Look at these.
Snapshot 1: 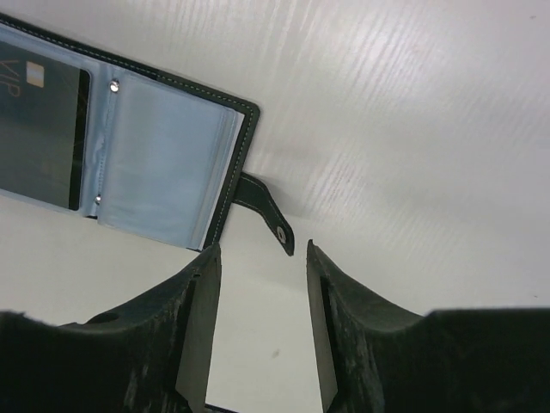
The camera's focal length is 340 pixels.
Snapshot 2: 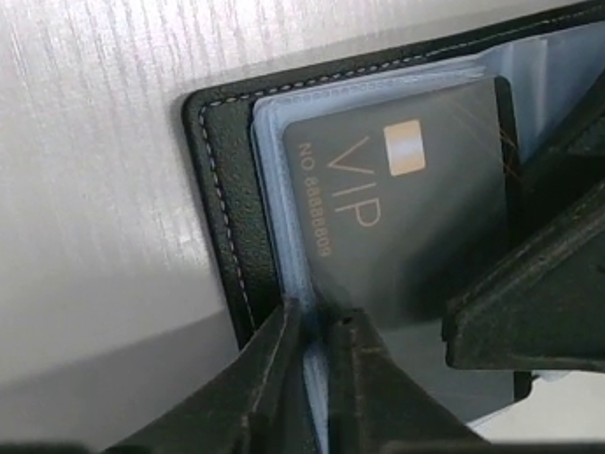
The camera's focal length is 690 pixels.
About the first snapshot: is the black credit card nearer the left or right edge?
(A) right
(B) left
(B)
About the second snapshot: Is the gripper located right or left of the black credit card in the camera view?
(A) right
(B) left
(B)
